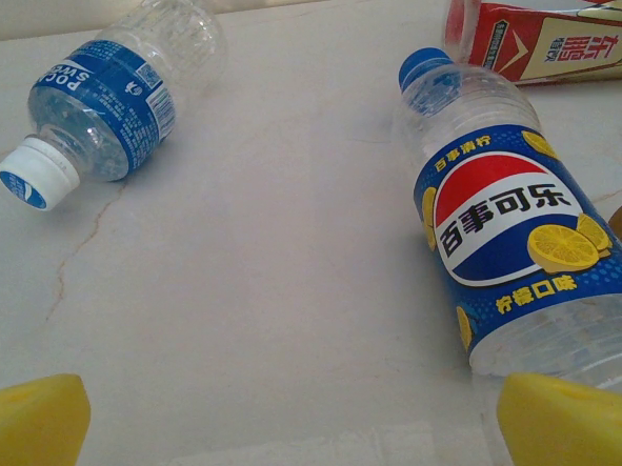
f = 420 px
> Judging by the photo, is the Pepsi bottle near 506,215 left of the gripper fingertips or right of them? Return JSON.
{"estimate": "right"}
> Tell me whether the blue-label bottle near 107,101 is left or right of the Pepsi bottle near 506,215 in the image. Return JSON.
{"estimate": "left"}
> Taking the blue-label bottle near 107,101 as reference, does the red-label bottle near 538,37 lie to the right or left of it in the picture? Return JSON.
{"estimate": "right"}
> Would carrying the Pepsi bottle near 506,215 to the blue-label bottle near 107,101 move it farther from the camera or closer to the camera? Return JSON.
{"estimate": "farther"}
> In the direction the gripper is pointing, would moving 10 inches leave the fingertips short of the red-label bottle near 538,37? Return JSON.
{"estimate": false}
